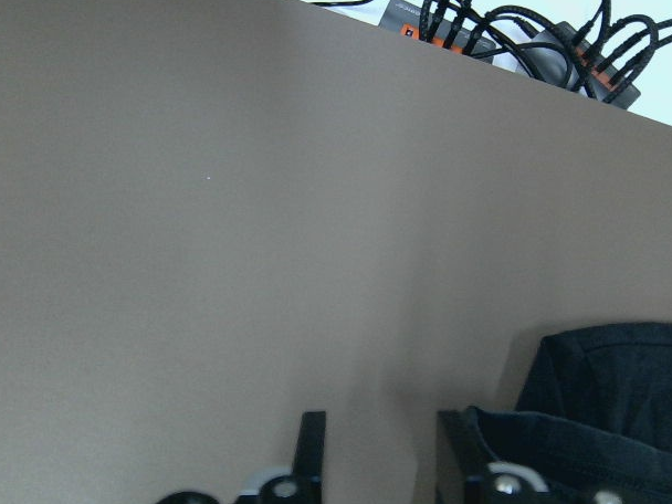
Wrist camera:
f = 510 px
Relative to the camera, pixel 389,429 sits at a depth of 24 cm.
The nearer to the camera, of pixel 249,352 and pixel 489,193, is pixel 249,352.
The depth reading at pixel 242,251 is 26 cm.
